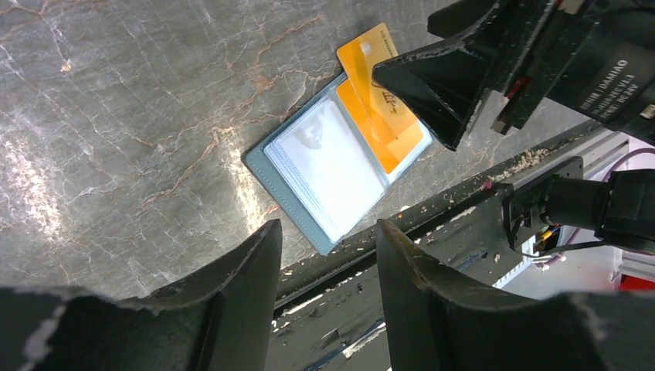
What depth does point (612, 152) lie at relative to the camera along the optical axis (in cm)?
58.2

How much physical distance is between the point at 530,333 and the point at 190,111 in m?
0.210

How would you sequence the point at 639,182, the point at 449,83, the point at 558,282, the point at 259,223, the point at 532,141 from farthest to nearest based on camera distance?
the point at 558,282 > the point at 532,141 > the point at 639,182 > the point at 259,223 > the point at 449,83

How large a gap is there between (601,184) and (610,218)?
54 mm

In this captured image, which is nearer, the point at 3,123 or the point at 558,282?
the point at 3,123

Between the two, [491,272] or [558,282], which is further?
[558,282]

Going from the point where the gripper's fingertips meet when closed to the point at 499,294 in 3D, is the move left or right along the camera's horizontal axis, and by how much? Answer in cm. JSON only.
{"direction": "right", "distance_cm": 3.6}

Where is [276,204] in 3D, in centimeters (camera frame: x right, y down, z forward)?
(-4.1, 1.3, 24.4)

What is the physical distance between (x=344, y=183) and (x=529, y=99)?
13.5 centimetres

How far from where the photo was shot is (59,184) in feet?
0.575

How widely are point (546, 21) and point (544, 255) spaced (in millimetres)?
412

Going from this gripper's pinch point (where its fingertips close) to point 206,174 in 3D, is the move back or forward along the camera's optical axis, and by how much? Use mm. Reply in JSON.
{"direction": "forward", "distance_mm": 66}

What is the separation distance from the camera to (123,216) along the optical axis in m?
0.193

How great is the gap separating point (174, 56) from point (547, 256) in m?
0.521

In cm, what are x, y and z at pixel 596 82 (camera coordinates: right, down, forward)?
(12.6, -5.0, 15.8)

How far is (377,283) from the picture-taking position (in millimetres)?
309

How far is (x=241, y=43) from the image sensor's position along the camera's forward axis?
0.710 ft

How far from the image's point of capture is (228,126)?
0.718 ft

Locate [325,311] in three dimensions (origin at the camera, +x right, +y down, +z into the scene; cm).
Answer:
(-0.6, 10.5, 28.1)

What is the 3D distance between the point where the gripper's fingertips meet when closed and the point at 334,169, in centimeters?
11.0

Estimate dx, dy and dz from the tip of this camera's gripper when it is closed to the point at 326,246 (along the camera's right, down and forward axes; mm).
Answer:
(-3, 29, 118)

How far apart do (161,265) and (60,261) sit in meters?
0.050

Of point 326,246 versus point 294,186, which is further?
point 326,246

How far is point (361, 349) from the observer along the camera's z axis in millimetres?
303

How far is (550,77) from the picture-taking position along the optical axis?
0.160 meters

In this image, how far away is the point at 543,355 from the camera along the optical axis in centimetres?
3.8

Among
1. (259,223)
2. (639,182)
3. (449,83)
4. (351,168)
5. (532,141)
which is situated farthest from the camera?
(532,141)
